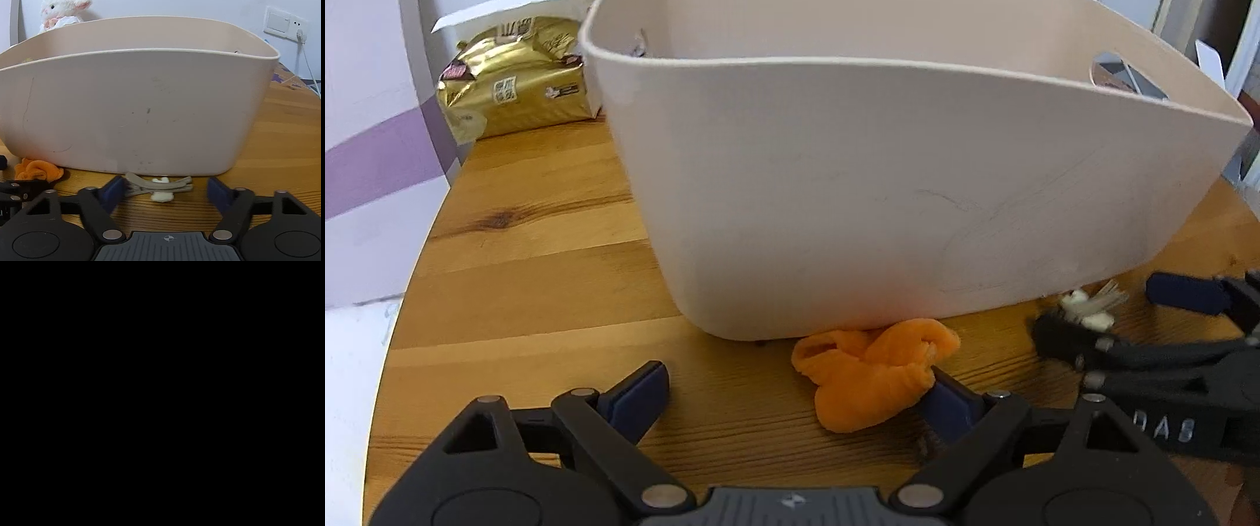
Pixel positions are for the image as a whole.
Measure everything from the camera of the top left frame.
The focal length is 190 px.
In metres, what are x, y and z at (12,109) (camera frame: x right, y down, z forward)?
(-0.113, -0.017, 0.109)

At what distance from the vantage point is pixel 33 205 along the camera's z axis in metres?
0.068

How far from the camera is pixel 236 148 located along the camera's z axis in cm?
13.4

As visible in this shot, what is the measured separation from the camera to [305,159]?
0.583 feet

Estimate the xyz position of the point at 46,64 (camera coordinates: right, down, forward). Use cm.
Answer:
(-6.2, -3.6, 8.4)

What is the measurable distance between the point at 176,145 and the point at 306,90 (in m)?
0.405

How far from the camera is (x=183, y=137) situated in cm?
12.2

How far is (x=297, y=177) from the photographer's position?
0.159 m

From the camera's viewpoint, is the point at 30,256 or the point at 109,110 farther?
the point at 109,110

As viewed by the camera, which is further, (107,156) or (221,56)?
(107,156)

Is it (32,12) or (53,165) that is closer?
(53,165)

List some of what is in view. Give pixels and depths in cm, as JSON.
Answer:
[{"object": "worktop", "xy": [295, 151], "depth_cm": 19.0}]

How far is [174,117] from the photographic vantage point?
10.9 cm

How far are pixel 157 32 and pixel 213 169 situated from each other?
0.211 meters

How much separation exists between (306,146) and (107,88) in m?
0.248

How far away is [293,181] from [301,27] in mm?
566

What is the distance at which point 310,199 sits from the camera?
0.446 ft

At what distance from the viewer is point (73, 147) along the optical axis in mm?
133
